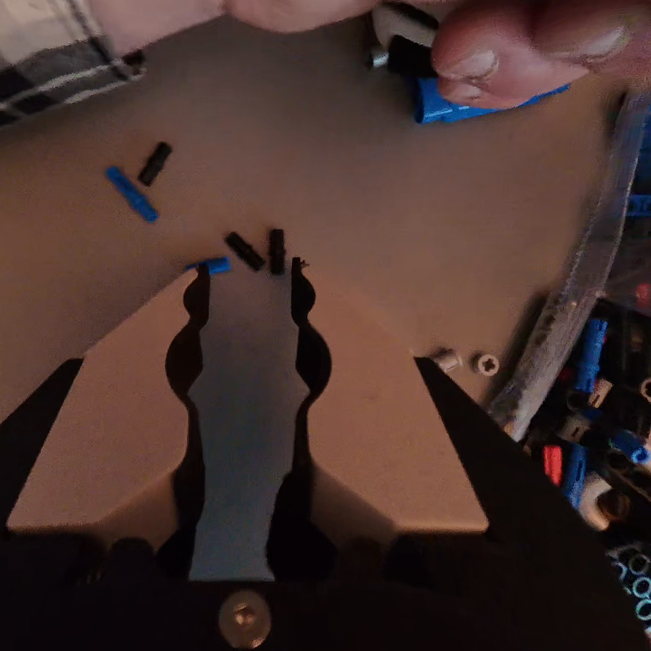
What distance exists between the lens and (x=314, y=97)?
0.167m

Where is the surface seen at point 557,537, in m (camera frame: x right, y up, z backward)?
(0.031, -0.029, -0.069)

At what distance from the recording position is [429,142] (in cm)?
17.5

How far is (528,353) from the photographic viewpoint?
173mm

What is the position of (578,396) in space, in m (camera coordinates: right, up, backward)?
(0.082, -0.024, -0.168)

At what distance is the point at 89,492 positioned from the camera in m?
0.062

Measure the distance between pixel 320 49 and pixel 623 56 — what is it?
0.368ft

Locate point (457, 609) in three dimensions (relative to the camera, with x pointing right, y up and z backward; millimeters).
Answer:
(14, -32, -55)

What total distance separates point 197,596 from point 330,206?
139mm

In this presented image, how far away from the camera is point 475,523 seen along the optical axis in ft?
0.226

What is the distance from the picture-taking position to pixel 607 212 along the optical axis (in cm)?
17.1

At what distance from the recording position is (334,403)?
0.085 metres

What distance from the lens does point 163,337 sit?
9.4cm

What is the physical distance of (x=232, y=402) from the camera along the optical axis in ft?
0.507
